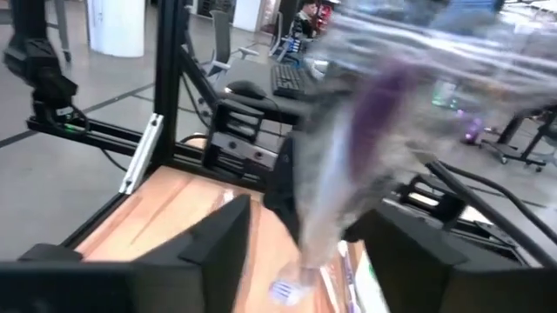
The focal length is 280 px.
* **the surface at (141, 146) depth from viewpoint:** 19.9 inches
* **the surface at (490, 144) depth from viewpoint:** 160.6 inches
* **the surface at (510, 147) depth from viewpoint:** 156.0 inches
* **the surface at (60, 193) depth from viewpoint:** 63.6 inches
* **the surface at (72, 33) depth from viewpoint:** 160.7 inches
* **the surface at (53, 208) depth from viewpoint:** 59.4 inches
